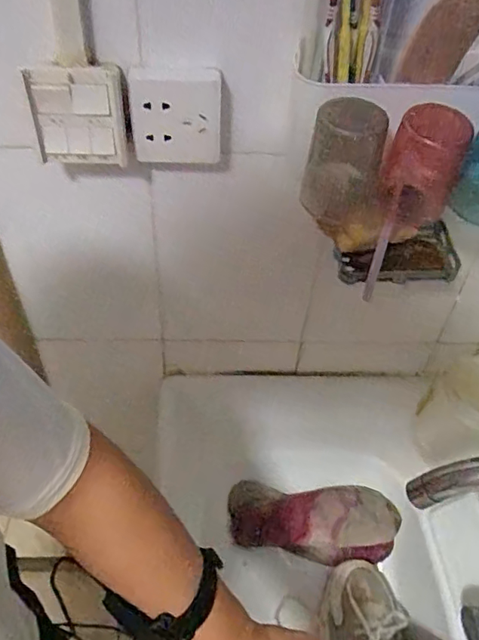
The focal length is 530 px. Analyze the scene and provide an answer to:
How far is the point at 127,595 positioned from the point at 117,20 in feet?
1.56

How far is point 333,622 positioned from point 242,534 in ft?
0.50

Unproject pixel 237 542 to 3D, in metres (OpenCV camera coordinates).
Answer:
(-0.003, 0.303, 0.740)

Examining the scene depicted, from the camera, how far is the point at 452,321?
0.73 m

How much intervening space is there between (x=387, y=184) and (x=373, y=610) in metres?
0.53

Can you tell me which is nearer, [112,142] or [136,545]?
[136,545]

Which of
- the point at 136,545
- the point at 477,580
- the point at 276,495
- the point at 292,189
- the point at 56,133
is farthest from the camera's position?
the point at 276,495

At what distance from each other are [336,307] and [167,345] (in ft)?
0.80

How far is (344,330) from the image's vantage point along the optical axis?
77.1cm

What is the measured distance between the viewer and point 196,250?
65.7 cm

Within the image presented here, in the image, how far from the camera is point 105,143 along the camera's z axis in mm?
477

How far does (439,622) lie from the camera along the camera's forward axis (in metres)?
0.69

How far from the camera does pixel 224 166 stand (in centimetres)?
54.9

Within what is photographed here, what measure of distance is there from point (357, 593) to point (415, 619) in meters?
0.08

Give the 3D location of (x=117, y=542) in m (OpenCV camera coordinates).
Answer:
(-0.092, 0.167, 0.407)

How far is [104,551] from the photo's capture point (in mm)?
412

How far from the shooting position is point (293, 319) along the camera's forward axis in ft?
2.49

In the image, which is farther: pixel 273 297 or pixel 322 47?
pixel 273 297

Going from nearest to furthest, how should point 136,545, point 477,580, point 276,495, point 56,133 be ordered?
1. point 136,545
2. point 56,133
3. point 477,580
4. point 276,495

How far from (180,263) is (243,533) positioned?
1.256ft

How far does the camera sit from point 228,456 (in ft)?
2.53

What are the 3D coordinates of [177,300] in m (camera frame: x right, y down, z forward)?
(-0.083, -0.027, 0.708)

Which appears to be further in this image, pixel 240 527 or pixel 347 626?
pixel 240 527
